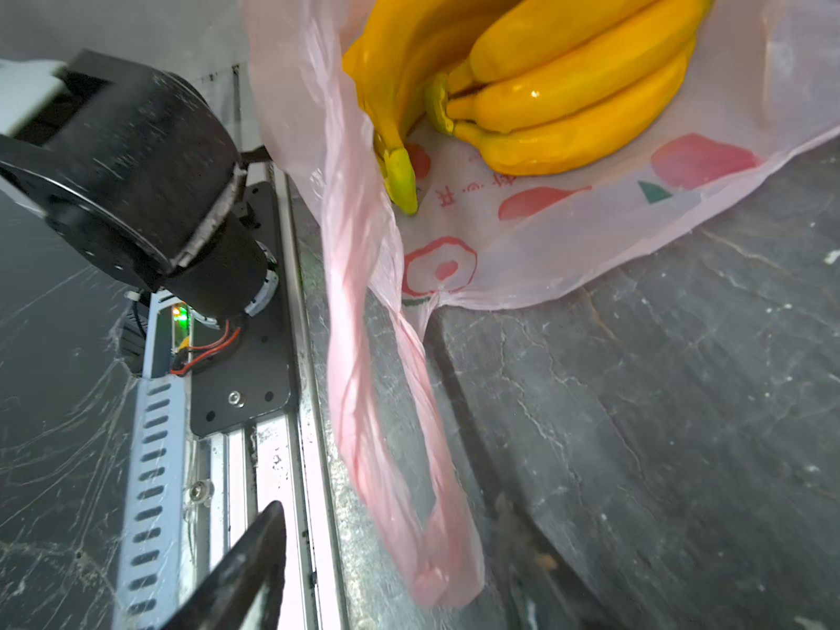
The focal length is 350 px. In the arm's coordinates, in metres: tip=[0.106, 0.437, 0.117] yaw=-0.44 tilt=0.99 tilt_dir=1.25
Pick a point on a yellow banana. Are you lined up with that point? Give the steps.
Yellow banana: at (557, 147)
Spot straight below the gripper: (432, 524)
Offset right in the picture ≈ 0.097 m
Offset up in the picture ≈ 0.210 m
Picture right, in the arm's axes = (cos(yaw), sin(yaw)) = (cos(-0.44), sin(-0.44)) = (0.905, -0.426)
Picture up, in the arm's axes = (-sin(yaw), cos(yaw)) = (0.426, 0.905)
Move = offset right * picture right + offset up * picture up = 0.097 * (0.905, -0.426) + 0.210 * (0.426, 0.905) = (0.177, 0.149) m
Goal = tip + move = (0.106, 0.437) + (0.177, 0.149) = (0.283, 0.586) m
Distance to move = sqrt(0.177^2 + 0.149^2) = 0.231 m
Lined up (within 0.02 m)? 0.231 >= 0.02, so no
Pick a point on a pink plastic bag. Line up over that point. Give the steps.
Pink plastic bag: at (623, 208)
Spot straight below the gripper: (432, 524)
Offset right in the picture ≈ 0.137 m
Offset up in the picture ≈ 0.175 m
Picture right, in the arm's axes = (cos(yaw), sin(yaw)) = (cos(-0.44), sin(-0.44)) = (0.905, -0.426)
Picture up, in the arm's axes = (-sin(yaw), cos(yaw)) = (0.426, 0.905)
Move = offset right * picture right + offset up * picture up = 0.137 * (0.905, -0.426) + 0.175 * (0.426, 0.905) = (0.199, 0.100) m
Goal = tip + move = (0.106, 0.437) + (0.199, 0.100) = (0.305, 0.537) m
Distance to move = sqrt(0.199^2 + 0.100^2) = 0.223 m
Lined up already (within 0.02 m)? 0.223 >= 0.02, so no
